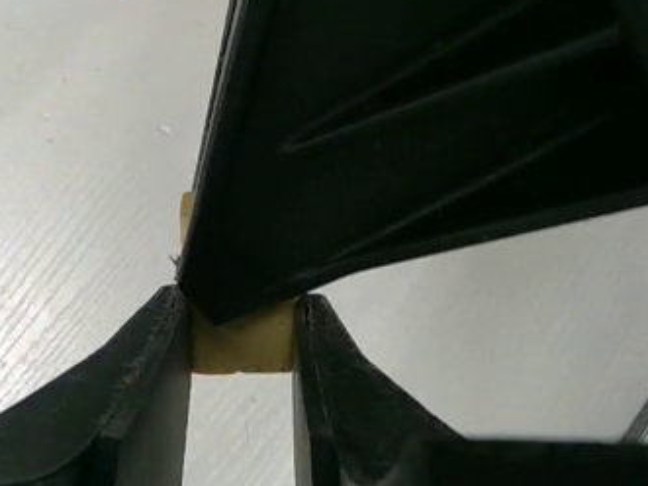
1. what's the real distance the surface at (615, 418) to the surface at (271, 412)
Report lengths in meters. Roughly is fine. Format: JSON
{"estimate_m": 0.13}
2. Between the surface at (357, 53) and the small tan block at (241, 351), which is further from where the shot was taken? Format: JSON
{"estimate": "small tan block at (241, 351)"}
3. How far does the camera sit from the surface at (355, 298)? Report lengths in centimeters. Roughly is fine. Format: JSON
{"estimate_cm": 30}
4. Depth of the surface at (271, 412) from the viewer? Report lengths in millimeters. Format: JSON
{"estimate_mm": 294}
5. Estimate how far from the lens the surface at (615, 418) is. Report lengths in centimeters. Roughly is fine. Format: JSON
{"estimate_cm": 30}
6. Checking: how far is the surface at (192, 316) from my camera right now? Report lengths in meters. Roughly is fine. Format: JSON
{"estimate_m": 0.14}
